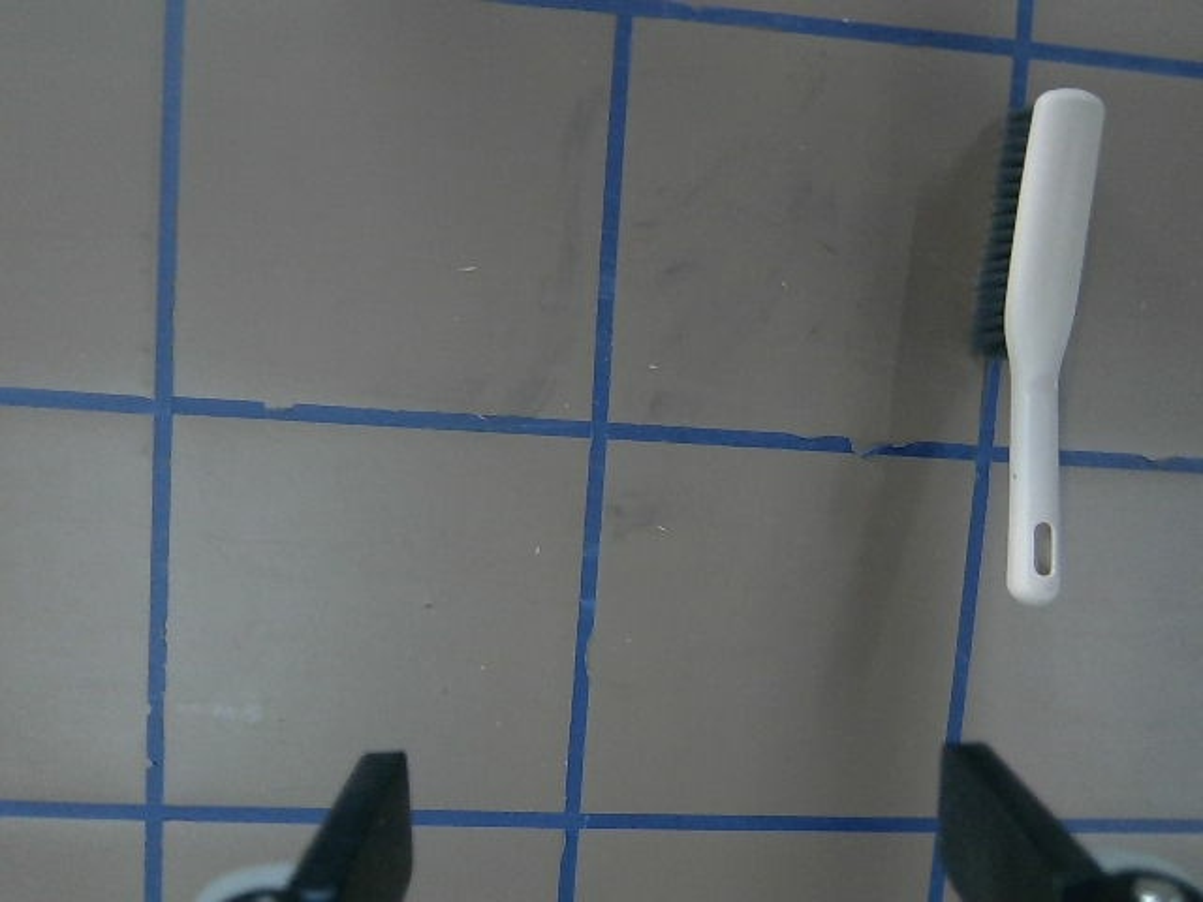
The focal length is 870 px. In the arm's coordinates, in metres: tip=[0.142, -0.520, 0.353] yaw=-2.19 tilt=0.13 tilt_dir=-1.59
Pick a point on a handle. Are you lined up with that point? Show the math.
Handle: pixel (1034, 530)
Spot straight below the gripper: (569, 532)
Error right in the image ≈ 0.241 m
Error up in the image ≈ 0.003 m
Image right, in the arm's axes = (cos(yaw), sin(yaw)) = (cos(-2.19), sin(-2.19)) = (-0.580, -0.814)
Image up, in the arm's axes = (-sin(yaw), cos(yaw)) = (0.814, -0.580)
Move = error right · image right + error up · image up = 0.241 · (-0.580, -0.814) + 0.003 · (0.814, -0.580) = (-0.137, -0.198) m
Target = tip + move = (0.142, -0.520) + (-0.137, -0.198) = (0.005, -0.718) m
Distance to move = √((-0.137)² + (-0.198)²) = 0.241 m
Lined up (within 0.02 m)? 0.241 ≥ 0.02, so no
